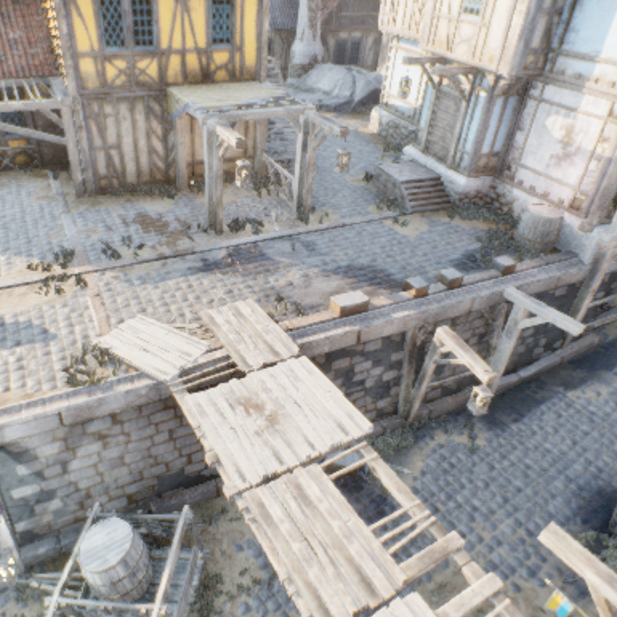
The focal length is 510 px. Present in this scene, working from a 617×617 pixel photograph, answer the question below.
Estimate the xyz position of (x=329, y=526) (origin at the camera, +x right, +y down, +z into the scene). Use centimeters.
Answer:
(24, 290, 693)

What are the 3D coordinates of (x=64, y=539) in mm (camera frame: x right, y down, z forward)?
(-4678, 4405, 9456)

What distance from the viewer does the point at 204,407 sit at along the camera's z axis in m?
8.36

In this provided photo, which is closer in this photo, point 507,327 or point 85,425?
point 85,425

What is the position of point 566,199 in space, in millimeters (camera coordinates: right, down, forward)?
(6854, -2946, 14490)

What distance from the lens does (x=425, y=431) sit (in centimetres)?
1323

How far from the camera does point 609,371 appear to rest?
15209 mm

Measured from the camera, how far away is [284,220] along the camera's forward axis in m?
14.8

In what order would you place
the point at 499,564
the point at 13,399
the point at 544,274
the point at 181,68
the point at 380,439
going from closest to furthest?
the point at 13,399 → the point at 499,564 → the point at 380,439 → the point at 544,274 → the point at 181,68

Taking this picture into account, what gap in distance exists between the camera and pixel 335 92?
25537mm

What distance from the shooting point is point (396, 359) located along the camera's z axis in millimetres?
12252

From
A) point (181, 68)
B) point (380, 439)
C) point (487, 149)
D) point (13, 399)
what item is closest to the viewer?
point (13, 399)

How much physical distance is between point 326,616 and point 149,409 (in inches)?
196

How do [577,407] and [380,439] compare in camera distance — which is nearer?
[380,439]

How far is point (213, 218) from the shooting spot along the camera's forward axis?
14038 mm

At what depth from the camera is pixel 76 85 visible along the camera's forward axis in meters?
13.3

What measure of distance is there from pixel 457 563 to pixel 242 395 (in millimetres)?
3961

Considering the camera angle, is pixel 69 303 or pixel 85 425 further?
pixel 69 303

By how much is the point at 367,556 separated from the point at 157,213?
36.5 feet

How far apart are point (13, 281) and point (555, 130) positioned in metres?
14.2

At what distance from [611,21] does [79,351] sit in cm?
1395

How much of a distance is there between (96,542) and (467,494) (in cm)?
788

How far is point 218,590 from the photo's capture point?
9.47 m
